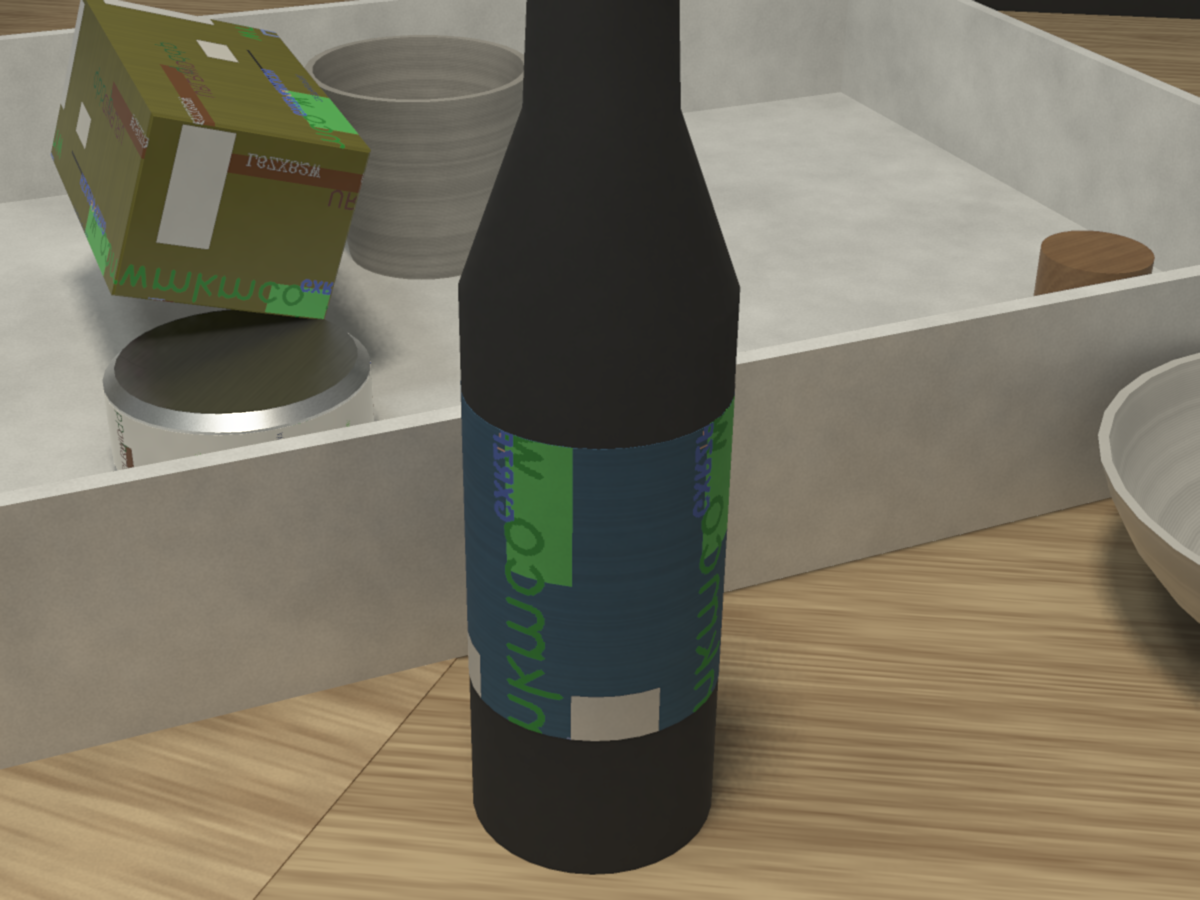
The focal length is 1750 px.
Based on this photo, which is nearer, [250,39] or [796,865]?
[796,865]

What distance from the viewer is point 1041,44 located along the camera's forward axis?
0.765 m

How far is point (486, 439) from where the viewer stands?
36.7 centimetres

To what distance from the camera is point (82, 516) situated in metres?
0.418

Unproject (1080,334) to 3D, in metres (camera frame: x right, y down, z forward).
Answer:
(0.145, -0.035, 0.527)

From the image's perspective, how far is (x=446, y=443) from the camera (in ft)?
1.481

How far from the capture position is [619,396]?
0.350 metres

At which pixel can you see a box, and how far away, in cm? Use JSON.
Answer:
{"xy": [204, 162], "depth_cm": 54.3}

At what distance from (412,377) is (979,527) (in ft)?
0.687

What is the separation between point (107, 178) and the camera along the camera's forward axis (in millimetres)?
569

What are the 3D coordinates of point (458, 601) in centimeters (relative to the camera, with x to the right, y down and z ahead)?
(-3.9, 4.1, 47.6)

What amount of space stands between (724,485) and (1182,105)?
39.8cm

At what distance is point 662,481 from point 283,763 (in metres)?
0.144

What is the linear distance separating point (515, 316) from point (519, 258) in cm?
1.2

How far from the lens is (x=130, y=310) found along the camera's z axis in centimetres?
67.5

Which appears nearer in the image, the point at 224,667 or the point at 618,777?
the point at 618,777

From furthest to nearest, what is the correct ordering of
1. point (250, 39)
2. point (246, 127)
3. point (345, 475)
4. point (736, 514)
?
point (250, 39), point (246, 127), point (736, 514), point (345, 475)

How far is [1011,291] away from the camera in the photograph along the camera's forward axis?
70.1 centimetres
